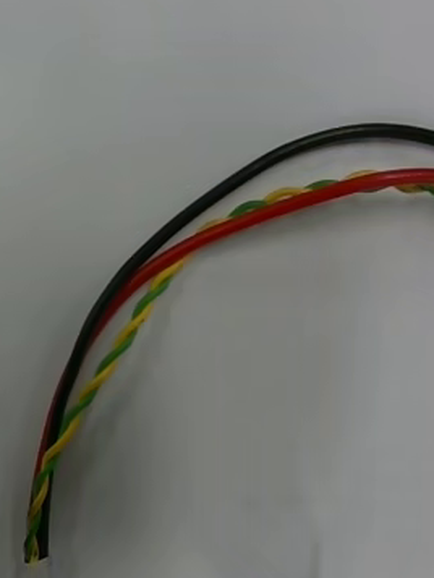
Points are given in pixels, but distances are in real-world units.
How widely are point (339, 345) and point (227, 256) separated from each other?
0.072 feet

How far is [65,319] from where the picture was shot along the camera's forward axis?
3.63 inches

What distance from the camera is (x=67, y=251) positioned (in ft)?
0.30

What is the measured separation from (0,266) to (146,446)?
3.5 centimetres

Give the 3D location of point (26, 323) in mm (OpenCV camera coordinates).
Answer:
(-28, 5, 92)

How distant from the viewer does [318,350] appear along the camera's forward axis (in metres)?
0.10

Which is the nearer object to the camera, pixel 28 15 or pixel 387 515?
pixel 28 15

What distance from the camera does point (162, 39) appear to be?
8.6 cm

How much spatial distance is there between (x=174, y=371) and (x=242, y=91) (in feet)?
0.13

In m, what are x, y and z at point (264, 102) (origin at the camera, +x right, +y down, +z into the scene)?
(0.006, -0.025, 0.089)

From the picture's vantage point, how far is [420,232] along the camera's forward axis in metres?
0.10

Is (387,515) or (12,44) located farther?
(387,515)

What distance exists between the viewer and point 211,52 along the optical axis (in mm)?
87

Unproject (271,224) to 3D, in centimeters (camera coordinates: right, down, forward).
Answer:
(0.7, -0.9, 9.3)

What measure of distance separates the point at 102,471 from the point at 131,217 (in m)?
0.04

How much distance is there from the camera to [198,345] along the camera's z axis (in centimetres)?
9.5

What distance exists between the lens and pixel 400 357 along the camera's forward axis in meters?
0.10

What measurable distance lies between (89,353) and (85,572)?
0.126 ft

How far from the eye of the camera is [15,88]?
0.278 ft

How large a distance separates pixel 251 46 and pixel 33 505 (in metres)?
0.07
